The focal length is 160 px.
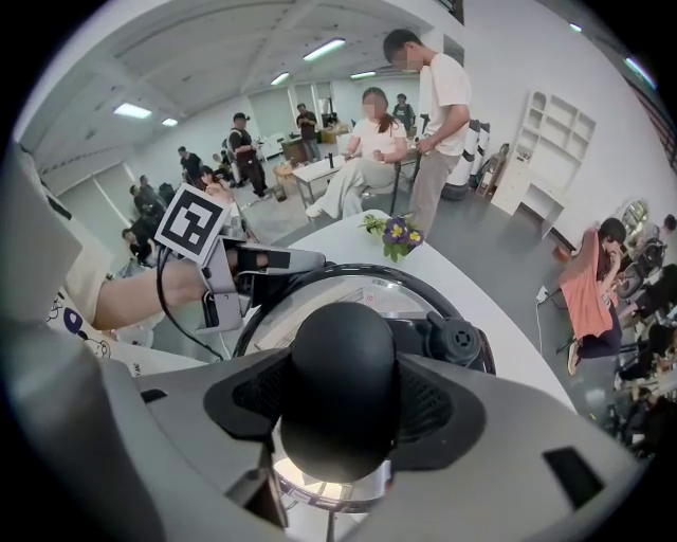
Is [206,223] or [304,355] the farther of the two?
[206,223]

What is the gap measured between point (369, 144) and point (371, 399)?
1639mm

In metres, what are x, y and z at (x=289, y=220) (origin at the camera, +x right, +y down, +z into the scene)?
(-0.783, -0.761, 2.177)

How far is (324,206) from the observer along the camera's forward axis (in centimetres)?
126.8

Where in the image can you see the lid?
(291,315)

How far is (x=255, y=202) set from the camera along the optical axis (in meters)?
2.694

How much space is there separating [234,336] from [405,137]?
235.1 centimetres

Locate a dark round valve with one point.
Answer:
(461, 340)

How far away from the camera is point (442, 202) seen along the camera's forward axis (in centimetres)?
189.7

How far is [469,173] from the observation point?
1601 mm

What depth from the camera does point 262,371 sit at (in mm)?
60

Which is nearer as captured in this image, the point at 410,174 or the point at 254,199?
the point at 410,174

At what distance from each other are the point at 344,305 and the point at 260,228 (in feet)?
8.229

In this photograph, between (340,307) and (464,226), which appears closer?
(340,307)

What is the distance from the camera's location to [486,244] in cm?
145.3

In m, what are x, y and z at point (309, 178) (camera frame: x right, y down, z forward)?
(-0.366, -1.016, 1.542)

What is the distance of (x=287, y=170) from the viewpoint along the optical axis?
2.605 m

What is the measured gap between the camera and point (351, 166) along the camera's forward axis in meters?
1.021

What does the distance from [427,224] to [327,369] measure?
1450 millimetres

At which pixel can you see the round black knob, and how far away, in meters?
(345,365), 0.070 meters
